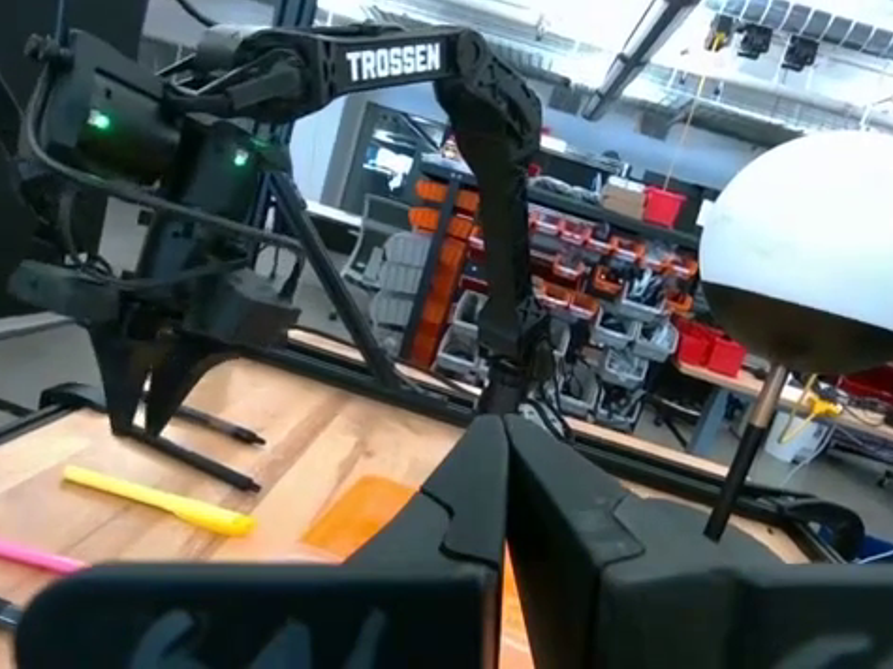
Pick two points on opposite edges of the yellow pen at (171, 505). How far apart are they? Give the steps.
True span ≈ 13.9 cm
Edge pixels: (63, 471), (248, 529)
Span in the image = sqrt((248 - 63)^2 + (529 - 471)^2) = 194 px
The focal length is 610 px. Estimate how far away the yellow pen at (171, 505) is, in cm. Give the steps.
Distance = focal length * true span / span in the image = 610 * 13.9 / 194 = 43.7 cm
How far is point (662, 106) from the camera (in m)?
4.666
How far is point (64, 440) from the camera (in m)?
0.470
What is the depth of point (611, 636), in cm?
5.5
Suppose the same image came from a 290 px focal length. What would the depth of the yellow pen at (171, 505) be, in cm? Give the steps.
Distance = focal length * true span / span in the image = 290 * 13.9 / 194 = 20.8 cm
